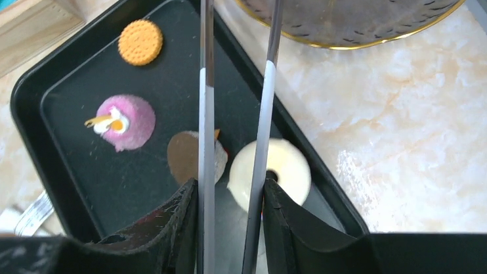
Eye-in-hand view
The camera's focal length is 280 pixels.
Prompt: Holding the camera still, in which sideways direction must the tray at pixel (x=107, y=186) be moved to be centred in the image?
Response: right

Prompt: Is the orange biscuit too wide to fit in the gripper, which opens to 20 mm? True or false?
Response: true

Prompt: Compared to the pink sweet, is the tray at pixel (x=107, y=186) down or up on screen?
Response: down

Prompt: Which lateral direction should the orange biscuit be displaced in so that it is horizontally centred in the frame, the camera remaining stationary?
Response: right

